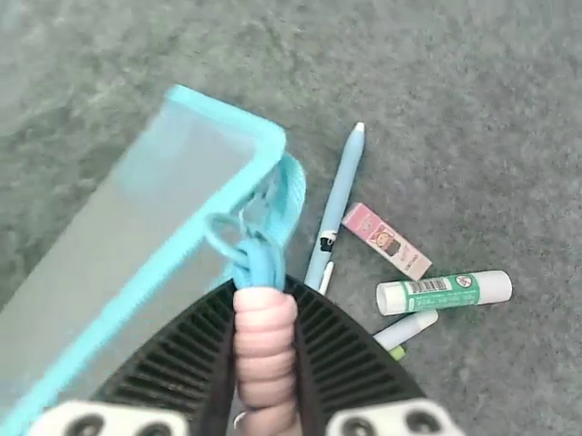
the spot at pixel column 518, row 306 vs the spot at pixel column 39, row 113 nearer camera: the spot at pixel column 39, row 113
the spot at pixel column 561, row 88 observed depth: 28cm
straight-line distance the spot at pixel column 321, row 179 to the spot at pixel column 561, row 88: 18cm
